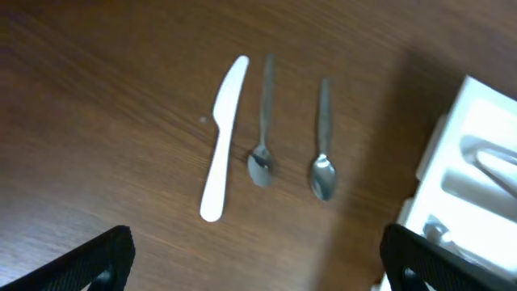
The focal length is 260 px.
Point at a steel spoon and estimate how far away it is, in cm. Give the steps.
Pixel: (324, 180)
Opposite edges: (323, 78), (323, 200)
Span in pixels = 200 - 78 = 122 px
Physical span ≈ 13.3 cm
Depth = focal length × physical span / span in pixels = 260 × 13.3 / 122 = 28.3 cm
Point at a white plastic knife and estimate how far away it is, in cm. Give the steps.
Pixel: (227, 100)
Opposite edges: (207, 220), (235, 60)
Span in pixels = √((235 - 207)² + (220 - 60)²) = 162 px
Physical span ≈ 17.0 cm
Depth = focal length × physical span / span in pixels = 260 × 17.0 / 162 = 27.3 cm
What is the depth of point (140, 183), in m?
0.263
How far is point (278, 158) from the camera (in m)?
0.281
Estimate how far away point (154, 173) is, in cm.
26.5
